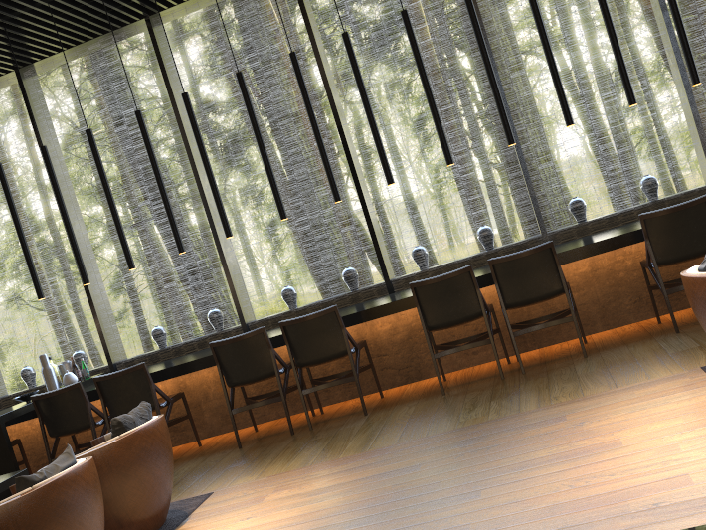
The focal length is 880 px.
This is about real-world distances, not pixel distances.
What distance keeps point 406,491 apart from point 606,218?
4582mm

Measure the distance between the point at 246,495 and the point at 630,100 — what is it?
4063 mm

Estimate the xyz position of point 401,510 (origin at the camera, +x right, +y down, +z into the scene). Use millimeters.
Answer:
(213, 1086, 3876)

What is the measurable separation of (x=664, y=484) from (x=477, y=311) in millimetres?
3064

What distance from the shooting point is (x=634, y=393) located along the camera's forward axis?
15.4 ft

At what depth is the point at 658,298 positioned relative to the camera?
265 inches

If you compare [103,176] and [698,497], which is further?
[103,176]

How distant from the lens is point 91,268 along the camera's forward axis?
8.94 m

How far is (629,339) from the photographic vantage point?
6.19 meters

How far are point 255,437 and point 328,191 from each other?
2.64m

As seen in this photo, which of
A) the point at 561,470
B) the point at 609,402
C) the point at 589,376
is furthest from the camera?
the point at 589,376

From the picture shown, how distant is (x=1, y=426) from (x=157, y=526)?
2.47 metres

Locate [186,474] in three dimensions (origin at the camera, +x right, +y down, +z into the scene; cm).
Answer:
(-118, 149, 616)

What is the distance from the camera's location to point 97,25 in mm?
8339

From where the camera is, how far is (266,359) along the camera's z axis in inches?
259

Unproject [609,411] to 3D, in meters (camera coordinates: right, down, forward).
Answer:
(1.29, 0.74, 4.49)

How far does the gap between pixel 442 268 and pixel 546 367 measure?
234 cm

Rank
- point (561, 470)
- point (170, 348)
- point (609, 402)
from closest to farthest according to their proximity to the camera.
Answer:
1. point (561, 470)
2. point (609, 402)
3. point (170, 348)

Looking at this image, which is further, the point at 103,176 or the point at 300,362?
the point at 103,176

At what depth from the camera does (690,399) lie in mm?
4261

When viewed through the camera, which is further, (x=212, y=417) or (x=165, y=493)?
(x=212, y=417)

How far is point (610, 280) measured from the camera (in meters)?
6.78

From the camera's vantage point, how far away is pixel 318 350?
6.49 m
